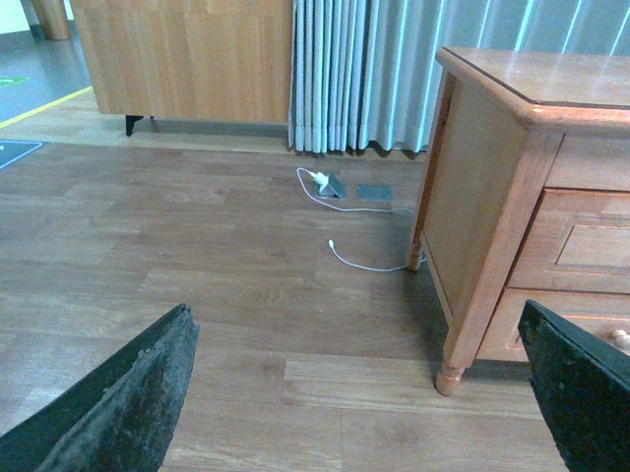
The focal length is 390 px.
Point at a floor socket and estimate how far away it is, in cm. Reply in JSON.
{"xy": [374, 194], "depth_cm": 137.5}
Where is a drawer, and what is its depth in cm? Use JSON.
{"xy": [591, 246], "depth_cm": 49.5}
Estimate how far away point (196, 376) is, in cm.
72.8
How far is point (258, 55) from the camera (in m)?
1.536
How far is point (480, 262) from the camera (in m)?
0.527
